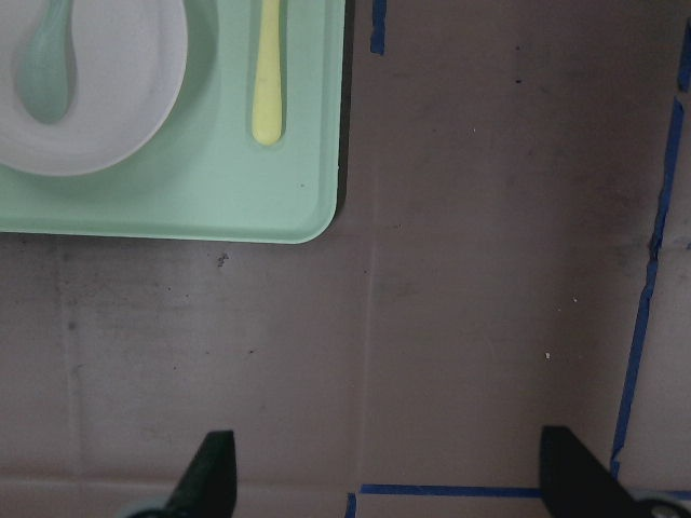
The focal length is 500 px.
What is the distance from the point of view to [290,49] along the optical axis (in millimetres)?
373

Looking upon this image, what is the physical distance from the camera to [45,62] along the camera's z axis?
365 mm

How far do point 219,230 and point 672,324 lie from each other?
390 mm

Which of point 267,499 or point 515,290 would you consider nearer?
point 515,290

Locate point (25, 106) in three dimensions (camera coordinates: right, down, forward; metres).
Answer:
(-0.247, -0.113, 0.375)

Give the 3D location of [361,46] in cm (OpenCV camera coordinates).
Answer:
(0.7, -15.7, 37.4)

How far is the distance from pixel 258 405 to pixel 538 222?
28.3 cm

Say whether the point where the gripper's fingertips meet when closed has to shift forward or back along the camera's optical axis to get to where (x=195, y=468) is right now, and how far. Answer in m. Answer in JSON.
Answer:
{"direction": "back", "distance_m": 0.039}

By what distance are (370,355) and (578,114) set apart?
0.26 meters

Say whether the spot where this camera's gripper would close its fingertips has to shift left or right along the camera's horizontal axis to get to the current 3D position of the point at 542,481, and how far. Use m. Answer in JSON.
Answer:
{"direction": "right", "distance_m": 0.044}

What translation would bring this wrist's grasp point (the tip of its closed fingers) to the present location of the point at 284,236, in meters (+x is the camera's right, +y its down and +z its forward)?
(-0.065, -0.075, 0.240)

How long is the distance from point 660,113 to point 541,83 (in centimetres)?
9.9

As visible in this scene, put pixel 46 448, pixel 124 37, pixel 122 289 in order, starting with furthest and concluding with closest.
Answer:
pixel 46 448, pixel 122 289, pixel 124 37

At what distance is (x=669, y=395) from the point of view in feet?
1.45

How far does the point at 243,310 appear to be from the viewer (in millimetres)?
417

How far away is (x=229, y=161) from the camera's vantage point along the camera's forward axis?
1.276 feet

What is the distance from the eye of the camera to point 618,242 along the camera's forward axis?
1.348 feet

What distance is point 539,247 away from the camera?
1.346 feet

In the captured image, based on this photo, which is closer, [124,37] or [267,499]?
[124,37]

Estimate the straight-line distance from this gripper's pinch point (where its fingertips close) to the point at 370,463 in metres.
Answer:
0.32

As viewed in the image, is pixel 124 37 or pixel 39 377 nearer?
pixel 124 37

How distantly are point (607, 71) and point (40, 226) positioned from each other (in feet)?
1.51

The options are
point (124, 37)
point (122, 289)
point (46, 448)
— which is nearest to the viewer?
point (124, 37)

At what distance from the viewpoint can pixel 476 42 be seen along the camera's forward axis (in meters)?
0.38

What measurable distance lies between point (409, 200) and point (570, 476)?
29.2 cm

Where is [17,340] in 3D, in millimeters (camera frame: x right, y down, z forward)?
(-282, 72, 418)

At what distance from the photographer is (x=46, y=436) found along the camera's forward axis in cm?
43.9
